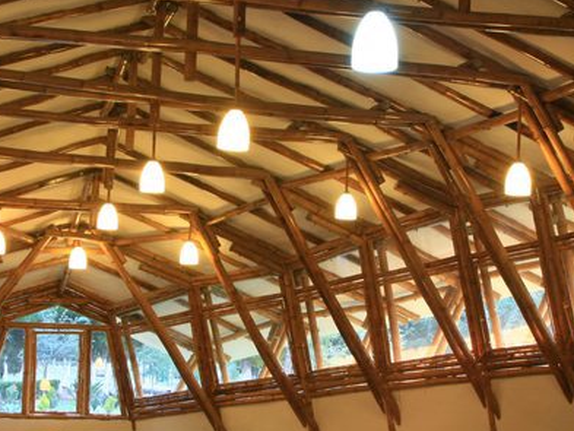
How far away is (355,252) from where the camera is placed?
12.7 m

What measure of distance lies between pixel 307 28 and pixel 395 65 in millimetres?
3569

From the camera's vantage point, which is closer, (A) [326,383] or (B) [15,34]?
(B) [15,34]

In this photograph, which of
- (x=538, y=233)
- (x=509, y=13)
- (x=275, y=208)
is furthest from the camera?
(x=275, y=208)

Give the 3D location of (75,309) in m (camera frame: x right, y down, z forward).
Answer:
(-3.90, 1.72, 17.94)

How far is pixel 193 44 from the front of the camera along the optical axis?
8.29 meters

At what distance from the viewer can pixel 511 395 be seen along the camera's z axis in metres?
10.4

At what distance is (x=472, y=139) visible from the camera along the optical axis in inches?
390

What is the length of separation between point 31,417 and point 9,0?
1118 centimetres

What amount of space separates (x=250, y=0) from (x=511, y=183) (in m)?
2.59

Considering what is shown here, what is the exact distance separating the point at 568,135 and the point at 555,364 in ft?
7.34

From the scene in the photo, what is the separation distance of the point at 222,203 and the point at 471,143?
444cm

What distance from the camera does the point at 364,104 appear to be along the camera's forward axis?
33.2 feet

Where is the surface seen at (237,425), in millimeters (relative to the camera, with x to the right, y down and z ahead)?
(-773, 3271, 15168)

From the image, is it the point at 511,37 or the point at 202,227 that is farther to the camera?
the point at 202,227

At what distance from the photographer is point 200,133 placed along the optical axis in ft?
33.4

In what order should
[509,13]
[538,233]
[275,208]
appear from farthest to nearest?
[275,208] > [538,233] > [509,13]

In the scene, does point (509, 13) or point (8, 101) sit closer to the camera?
point (509, 13)

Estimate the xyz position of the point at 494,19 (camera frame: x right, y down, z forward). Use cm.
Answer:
(149, -141, 708)

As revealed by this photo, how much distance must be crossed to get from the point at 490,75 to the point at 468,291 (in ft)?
10.5

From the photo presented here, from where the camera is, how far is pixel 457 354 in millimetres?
10641

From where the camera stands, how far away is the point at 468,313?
426 inches

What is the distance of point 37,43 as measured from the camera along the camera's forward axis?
9.58 m
